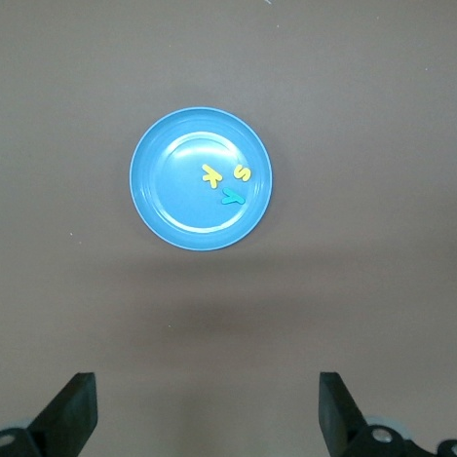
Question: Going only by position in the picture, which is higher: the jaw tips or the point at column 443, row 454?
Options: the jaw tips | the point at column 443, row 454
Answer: the jaw tips

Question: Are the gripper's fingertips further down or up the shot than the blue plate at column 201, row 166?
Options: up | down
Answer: down

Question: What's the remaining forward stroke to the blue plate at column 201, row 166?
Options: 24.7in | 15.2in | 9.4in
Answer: 15.2in

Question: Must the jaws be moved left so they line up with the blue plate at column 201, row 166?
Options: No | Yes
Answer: Yes

